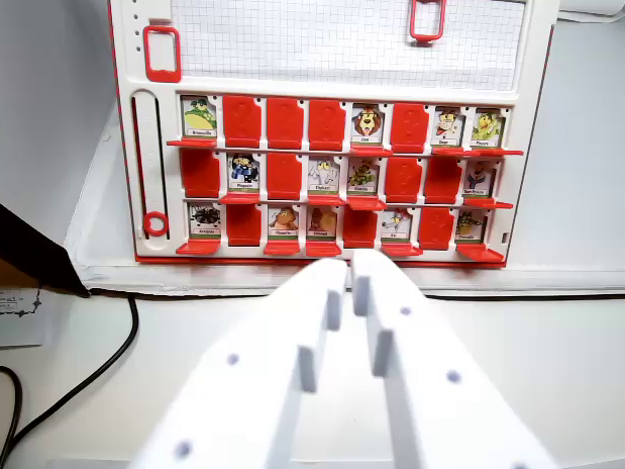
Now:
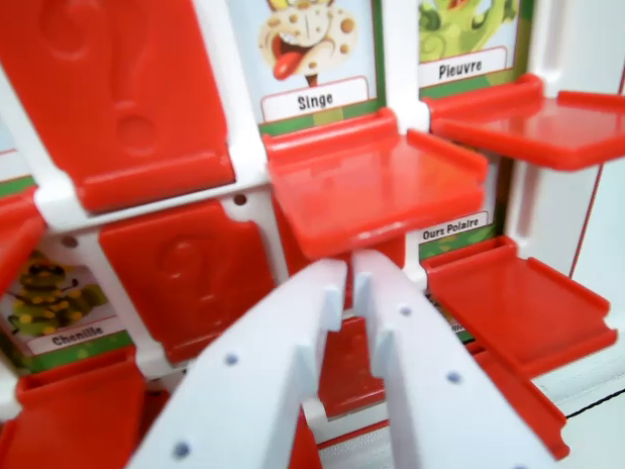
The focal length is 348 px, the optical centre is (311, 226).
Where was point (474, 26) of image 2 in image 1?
[487, 134]
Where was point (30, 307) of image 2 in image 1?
[356, 176]
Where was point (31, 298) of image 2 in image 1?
[358, 173]
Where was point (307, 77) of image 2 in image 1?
[443, 136]
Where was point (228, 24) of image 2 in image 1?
[432, 122]
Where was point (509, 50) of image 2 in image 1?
[496, 141]
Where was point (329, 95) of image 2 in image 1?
[447, 141]
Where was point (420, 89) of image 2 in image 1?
[470, 145]
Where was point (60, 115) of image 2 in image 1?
[396, 131]
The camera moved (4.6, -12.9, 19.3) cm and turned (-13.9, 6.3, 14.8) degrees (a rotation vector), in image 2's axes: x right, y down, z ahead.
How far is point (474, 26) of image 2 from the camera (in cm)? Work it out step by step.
In image 1: (487, 134)
Lens distortion: small
Corrected for the turn = (487, 134) rotated by (13.9, -6.3, -14.8) degrees = (417, 1)
Parallax in x = 417 - 474 = -57 px
Pixels from centre = 417 - 311 = 106 px
Depth = (focal length * move right - pixels from centre * move ahead) / parallax = (348 * 4.6 - 106 * 19.3) / (-57) = (1600.8 - 2045.8) / (-57) = -445 / (-57) = 7.8 cm
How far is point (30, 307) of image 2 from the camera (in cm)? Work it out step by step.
In image 1: (356, 176)
Lens distortion: small
Corrected for the turn = (356, 176) rotated by (13.9, -6.3, -14.8) degrees = (293, 81)
Parallax in x = 293 - 30 = 263 px
Pixels from centre = 293 - 311 = -18 px
Depth = (focal length * move right - pixels from centre * move ahead) / parallax = (348 * 4.6 - (-18) * 19.3) / 263 = (1600.8 - (-347.4)) / 263 = 1948.2 / 263 = 7.4 cm
